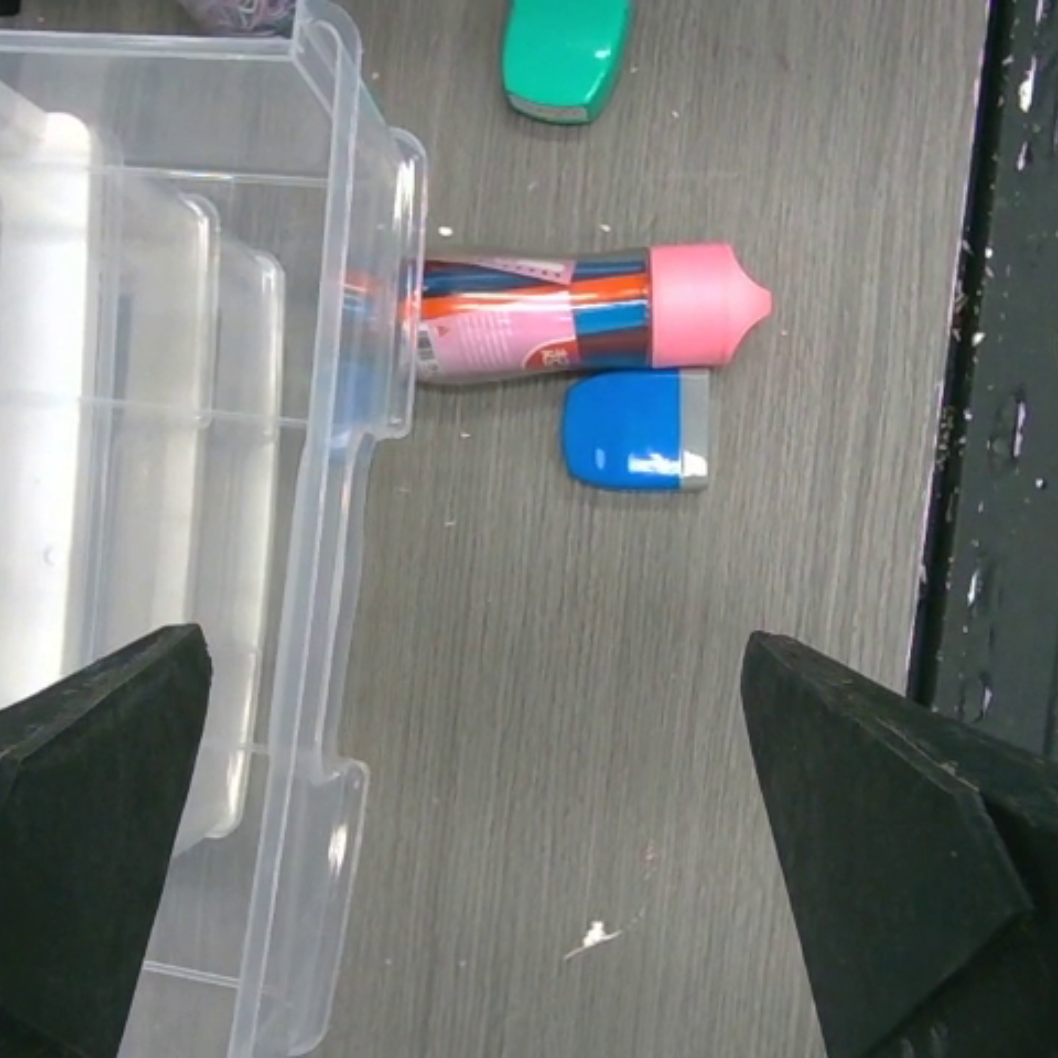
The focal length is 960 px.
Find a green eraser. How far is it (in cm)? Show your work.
Location: (560, 56)
Edge pixels: (503, 61), (620, 61)
Size in the image = 620 − 503 = 117 px
True size ≈ 4.3 cm
Distance from the camera = focal length × true size ÷ size in the image = 960 × 4.3 ÷ 117 = 35.3 cm
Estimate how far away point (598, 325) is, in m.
0.325
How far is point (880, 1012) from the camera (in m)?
0.098
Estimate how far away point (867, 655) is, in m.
0.346
